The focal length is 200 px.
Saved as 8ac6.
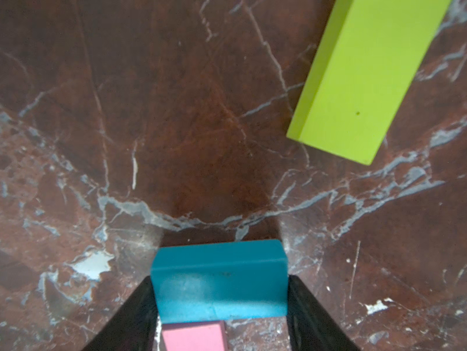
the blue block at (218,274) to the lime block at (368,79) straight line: 88 mm.
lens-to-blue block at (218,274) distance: 84 mm.
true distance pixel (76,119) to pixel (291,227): 106 mm.
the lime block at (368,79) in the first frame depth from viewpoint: 69 mm.
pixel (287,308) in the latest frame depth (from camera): 90 mm.
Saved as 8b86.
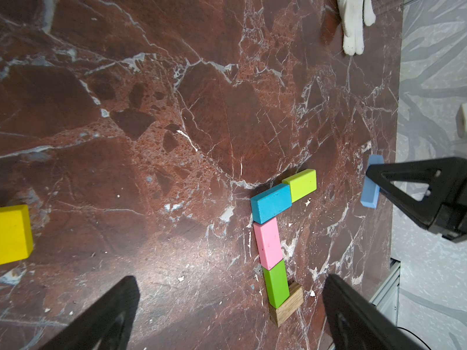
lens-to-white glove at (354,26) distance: 342 mm.
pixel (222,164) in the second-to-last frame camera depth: 87 mm.
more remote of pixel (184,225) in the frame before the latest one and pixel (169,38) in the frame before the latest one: Pixel (184,225) in the frame before the latest one.
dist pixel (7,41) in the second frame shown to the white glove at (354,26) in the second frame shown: 445 mm.
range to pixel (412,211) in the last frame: 208 mm.
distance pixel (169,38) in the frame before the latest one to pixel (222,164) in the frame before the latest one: 50 mm.
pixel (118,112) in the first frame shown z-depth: 77 mm.
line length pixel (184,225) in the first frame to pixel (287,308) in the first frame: 59 mm.
